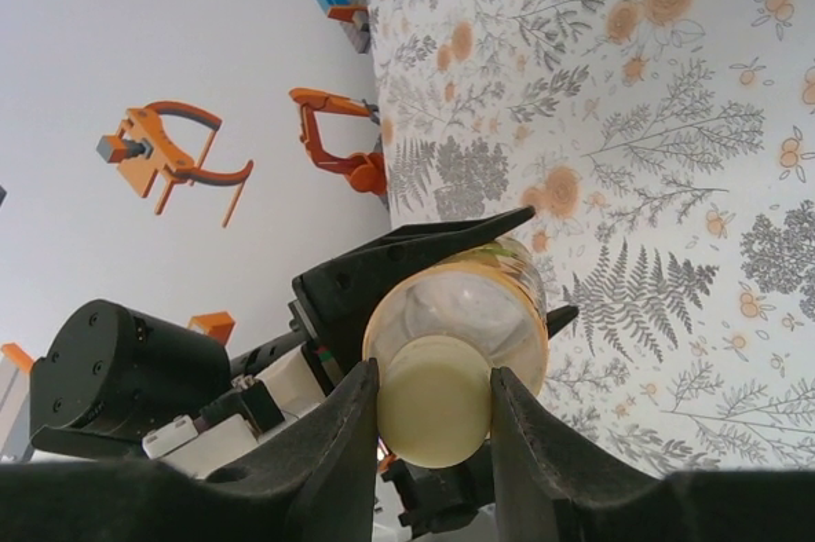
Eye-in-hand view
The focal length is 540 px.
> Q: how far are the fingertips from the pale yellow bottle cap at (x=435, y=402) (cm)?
The gap is 1.4 cm.
